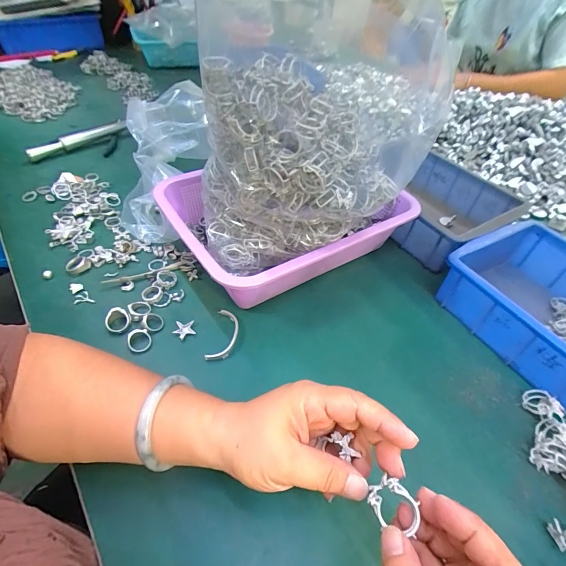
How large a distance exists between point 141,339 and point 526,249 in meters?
0.514

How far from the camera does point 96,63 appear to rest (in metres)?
0.862

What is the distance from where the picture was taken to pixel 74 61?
0.851 meters

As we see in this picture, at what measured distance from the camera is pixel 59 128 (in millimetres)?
667

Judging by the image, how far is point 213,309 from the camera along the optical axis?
15.60 inches

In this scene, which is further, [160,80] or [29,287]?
[160,80]

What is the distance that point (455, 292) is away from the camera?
40.0 centimetres

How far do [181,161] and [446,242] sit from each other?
45.6cm

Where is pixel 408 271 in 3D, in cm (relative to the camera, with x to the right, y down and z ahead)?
(17.6, -1.7, 47.1)

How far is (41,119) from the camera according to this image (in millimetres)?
678

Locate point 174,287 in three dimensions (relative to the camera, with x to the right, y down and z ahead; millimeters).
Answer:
(-135, 5, 414)

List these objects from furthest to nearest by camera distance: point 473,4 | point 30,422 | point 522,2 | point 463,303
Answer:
1. point 473,4
2. point 522,2
3. point 463,303
4. point 30,422

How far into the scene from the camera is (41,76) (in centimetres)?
75.3

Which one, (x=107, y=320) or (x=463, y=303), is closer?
(x=107, y=320)

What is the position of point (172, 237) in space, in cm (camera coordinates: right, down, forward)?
(-15.3, -6.3, 46.5)

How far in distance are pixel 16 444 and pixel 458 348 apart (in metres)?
0.423

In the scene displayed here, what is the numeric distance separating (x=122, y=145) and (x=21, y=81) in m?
0.335

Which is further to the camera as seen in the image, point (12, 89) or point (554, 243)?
point (12, 89)

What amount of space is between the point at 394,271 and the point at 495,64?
933 mm

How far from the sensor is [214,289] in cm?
41.5

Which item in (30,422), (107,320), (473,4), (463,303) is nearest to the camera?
(30,422)

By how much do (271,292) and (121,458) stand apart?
0.213 metres

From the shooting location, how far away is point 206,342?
37.0 centimetres
